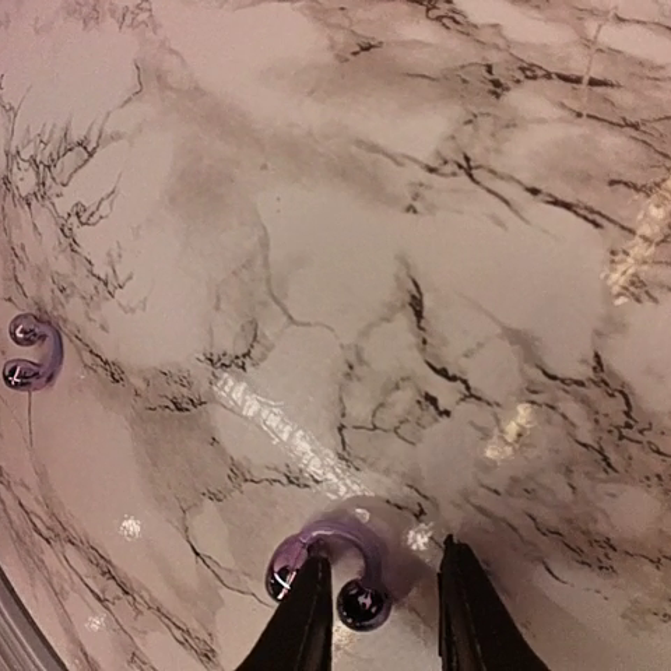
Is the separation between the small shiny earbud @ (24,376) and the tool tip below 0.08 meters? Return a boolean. False
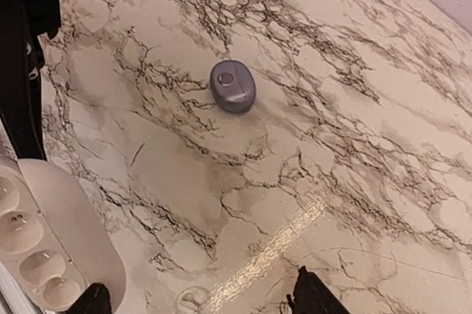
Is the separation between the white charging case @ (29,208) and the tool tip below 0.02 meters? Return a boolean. False
